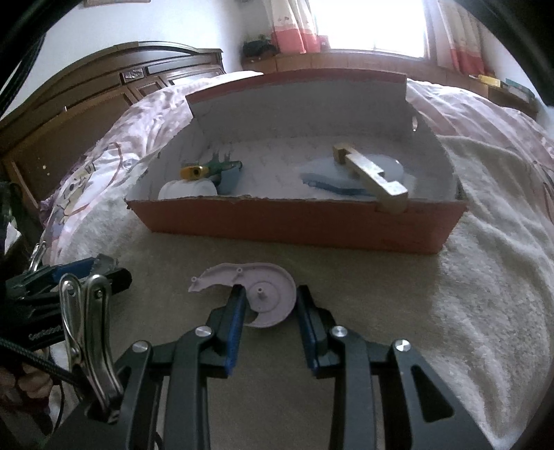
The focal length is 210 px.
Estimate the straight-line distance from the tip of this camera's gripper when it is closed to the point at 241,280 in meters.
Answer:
0.02

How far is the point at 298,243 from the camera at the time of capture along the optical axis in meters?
0.15

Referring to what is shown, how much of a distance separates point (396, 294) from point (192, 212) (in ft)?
0.51

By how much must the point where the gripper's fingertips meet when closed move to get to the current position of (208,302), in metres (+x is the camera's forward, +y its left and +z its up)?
(0.014, 0.044, -0.010)

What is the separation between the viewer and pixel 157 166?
0.689 ft

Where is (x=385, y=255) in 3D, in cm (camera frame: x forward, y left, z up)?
(13.3, -8.2, -1.3)

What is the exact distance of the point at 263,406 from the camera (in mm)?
94

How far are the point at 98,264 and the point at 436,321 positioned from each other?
294 millimetres

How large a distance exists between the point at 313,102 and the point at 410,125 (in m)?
0.12

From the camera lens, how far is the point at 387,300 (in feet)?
0.38

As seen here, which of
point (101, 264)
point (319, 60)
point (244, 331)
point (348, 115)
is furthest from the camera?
point (319, 60)

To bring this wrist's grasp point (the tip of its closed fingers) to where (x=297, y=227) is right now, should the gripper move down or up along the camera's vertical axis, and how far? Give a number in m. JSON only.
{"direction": "up", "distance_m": 0.043}

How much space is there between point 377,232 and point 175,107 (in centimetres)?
75.0

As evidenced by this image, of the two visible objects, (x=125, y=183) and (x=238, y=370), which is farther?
(x=125, y=183)

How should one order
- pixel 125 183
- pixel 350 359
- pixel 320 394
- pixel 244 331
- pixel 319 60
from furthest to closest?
pixel 319 60 > pixel 125 183 > pixel 244 331 > pixel 320 394 > pixel 350 359

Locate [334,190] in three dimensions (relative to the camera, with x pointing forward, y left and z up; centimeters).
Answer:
(14.5, -4.8, 3.3)

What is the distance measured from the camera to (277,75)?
18.9cm

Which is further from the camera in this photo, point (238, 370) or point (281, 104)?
point (281, 104)

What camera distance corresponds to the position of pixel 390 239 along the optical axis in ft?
0.40

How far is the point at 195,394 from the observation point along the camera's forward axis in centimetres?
4.6

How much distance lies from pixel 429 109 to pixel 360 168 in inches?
12.92

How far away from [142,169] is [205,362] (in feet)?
1.27

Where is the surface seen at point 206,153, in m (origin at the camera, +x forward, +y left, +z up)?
(0.283, 0.090, 0.121)

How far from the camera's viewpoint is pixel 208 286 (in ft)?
0.45

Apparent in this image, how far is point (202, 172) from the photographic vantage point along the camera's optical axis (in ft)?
0.53

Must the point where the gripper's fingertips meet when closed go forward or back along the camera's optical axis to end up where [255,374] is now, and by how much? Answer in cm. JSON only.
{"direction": "back", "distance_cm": 2.1}

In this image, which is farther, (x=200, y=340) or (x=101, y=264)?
(x=101, y=264)
